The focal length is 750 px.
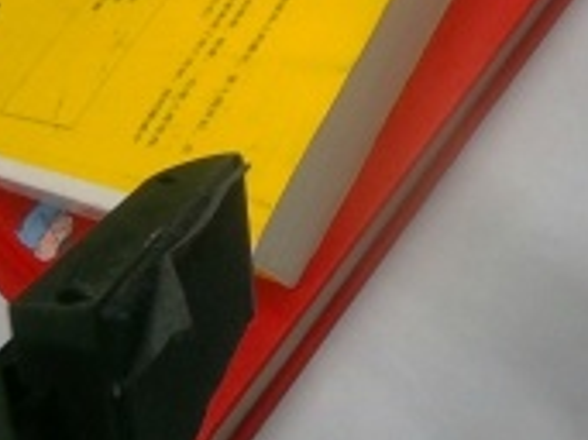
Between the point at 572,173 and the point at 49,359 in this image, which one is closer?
the point at 49,359

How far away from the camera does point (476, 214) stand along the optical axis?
143mm

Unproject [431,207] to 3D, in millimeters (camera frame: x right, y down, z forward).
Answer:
(28, -2, 150)

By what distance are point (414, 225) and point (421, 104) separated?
0.03 m

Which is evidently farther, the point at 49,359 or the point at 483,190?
the point at 483,190

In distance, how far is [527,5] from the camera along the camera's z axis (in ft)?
0.49

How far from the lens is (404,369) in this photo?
136 mm

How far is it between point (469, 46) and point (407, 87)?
0.02m

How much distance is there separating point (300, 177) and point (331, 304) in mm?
27

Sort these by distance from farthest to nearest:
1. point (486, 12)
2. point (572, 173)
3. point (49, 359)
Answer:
point (486, 12) > point (572, 173) > point (49, 359)

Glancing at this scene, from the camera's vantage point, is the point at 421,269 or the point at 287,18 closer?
the point at 421,269

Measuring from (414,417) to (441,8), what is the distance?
8.7 centimetres

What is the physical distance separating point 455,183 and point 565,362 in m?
0.04

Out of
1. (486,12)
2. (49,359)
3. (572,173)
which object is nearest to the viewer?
(49,359)

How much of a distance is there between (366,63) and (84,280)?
9.0 centimetres

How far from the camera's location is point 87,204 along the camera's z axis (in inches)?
6.88

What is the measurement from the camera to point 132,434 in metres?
0.07

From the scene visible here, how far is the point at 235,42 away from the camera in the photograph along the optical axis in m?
0.17

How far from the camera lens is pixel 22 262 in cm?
20.3

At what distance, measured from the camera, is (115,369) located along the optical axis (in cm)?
7.0

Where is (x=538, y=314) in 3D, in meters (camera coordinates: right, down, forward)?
(0.042, 0.017, 0.126)

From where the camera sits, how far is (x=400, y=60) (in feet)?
0.51

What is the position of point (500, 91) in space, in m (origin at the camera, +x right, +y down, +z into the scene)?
(0.044, -0.027, 0.154)
